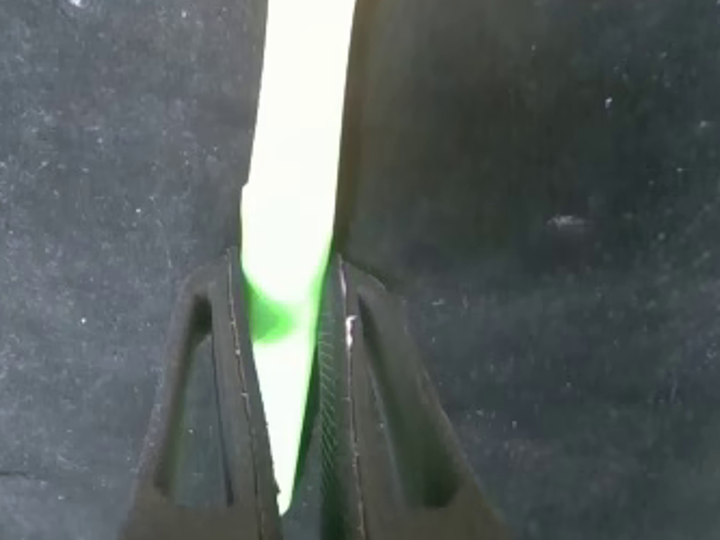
For the green handle at pixel (301, 137) and pixel (416, 307), which is farther from the camera?
pixel (416, 307)

I'm checking: pixel (433, 322) further than 3 in from the camera?
yes

Tell me the distance from the camera to pixel (446, 443). Answer in inches. Digits only.
3.5

